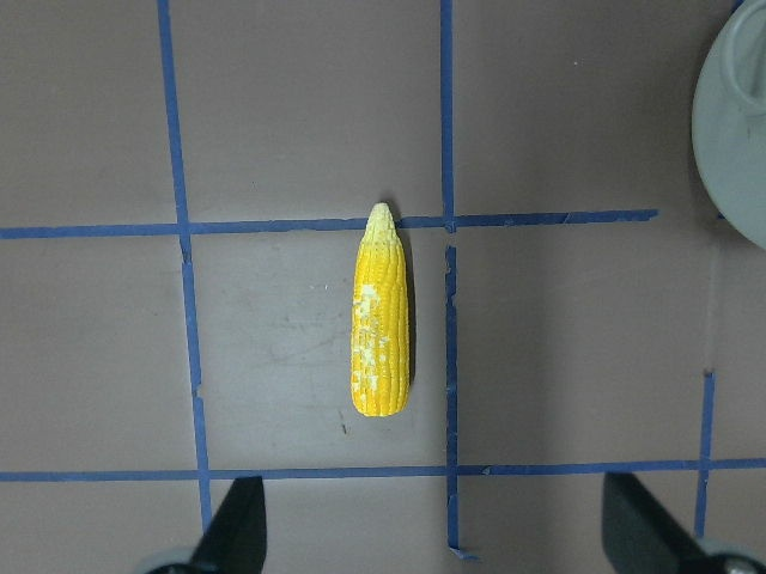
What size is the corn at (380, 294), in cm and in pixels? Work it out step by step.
Real size ≈ 18.1 cm
Edges: (380, 203), (380, 415)
Apparent size = 415 − 203 = 212 px
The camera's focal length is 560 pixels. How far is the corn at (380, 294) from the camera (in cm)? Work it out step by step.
Depth = focal length × real size / apparent size = 560 × 18.1 / 212 = 47.8 cm
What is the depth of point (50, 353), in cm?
52.6
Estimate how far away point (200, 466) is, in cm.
54.8
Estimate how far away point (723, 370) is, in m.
0.522
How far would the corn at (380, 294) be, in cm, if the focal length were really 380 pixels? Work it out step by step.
Depth = focal length × real size / apparent size = 380 × 18.1 / 212 = 32.4 cm
